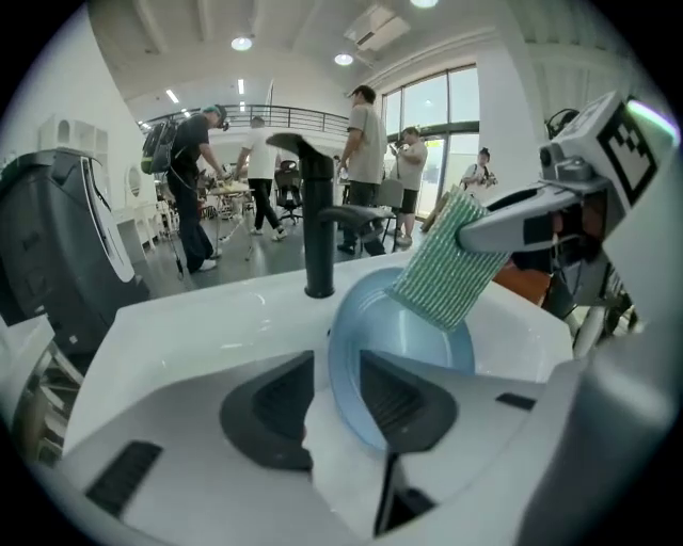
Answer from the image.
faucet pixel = 315,230
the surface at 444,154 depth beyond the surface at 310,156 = 2.76 m
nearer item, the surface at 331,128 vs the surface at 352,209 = the surface at 352,209
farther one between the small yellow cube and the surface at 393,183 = not found
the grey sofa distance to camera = grey sofa not found
